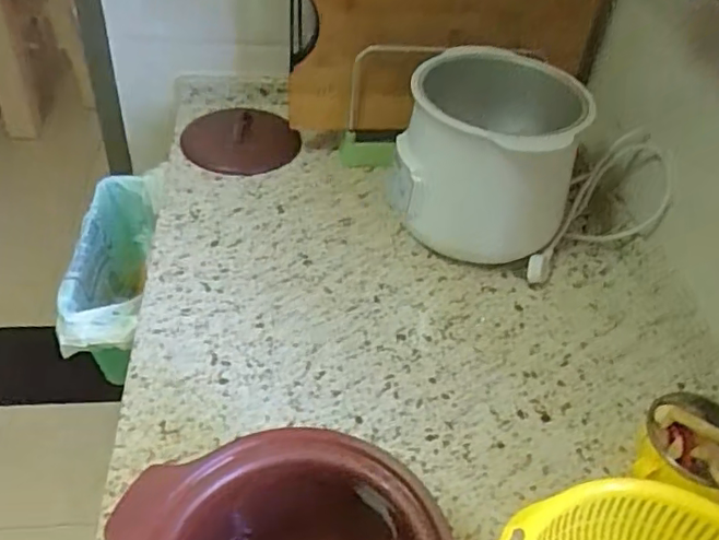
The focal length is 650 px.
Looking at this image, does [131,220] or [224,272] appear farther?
[131,220]

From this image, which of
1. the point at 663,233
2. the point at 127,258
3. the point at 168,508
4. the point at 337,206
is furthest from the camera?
the point at 127,258

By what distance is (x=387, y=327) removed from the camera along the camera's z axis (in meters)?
0.713

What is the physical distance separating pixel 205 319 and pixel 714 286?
54.6 cm

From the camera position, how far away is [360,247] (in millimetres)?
809

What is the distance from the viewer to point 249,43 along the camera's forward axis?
97.6 centimetres

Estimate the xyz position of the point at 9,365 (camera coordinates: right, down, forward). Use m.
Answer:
(-0.842, 0.230, 1.573)

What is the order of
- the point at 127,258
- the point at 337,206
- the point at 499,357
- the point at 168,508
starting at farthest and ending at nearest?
the point at 127,258 → the point at 337,206 → the point at 499,357 → the point at 168,508

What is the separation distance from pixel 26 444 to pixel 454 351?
1.063 metres

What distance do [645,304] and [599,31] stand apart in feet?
1.280

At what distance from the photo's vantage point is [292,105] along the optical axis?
91.3 cm

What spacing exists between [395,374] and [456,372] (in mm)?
64

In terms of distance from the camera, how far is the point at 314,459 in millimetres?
447

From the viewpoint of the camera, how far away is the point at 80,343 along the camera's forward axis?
747 millimetres

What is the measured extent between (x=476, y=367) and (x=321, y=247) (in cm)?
24.4

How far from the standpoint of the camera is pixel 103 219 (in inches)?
36.17

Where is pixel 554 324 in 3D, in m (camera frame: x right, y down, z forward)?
(0.218, 0.060, 0.730)

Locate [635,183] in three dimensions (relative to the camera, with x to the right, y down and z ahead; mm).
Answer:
(345, -108, 817)

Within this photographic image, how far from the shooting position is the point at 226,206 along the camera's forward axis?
850 mm

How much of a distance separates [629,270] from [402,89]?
1.219 feet

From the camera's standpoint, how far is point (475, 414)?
25.02 inches

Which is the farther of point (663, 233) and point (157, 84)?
point (157, 84)

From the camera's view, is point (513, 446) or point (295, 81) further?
point (295, 81)
